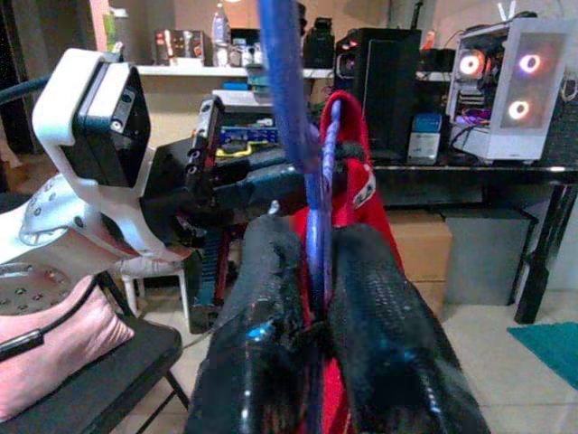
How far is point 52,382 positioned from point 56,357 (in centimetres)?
5.0

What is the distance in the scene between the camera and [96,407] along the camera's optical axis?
70.3 centimetres

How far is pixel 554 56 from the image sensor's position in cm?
110.6

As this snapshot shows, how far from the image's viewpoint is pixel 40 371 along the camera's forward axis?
0.716 meters

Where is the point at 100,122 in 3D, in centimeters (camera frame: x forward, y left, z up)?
(13.9, 7.3, 3.4)

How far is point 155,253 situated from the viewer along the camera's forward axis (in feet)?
0.667

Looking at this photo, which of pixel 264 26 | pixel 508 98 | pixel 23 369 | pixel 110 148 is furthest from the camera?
pixel 508 98

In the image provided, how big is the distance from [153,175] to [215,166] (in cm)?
3.2

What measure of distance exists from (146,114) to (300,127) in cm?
14.2

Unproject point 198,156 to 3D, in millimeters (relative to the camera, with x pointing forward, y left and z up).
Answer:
(180, 46, 27)

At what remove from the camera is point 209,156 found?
0.187m

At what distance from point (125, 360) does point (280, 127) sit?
90.2 centimetres

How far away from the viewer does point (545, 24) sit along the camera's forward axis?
3.539 feet

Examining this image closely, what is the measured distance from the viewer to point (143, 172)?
182 mm

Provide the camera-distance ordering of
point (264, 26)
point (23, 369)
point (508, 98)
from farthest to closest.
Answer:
point (508, 98)
point (23, 369)
point (264, 26)

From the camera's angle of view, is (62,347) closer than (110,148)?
No

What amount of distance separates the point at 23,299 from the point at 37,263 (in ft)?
0.123

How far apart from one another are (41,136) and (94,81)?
3.1cm

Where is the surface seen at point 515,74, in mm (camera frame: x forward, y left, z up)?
(1122, -694, 425)

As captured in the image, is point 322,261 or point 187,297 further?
point 187,297

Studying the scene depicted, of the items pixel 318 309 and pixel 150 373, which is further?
pixel 150 373

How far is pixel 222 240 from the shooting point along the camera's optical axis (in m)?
0.197

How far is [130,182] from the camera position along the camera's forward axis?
16.6cm
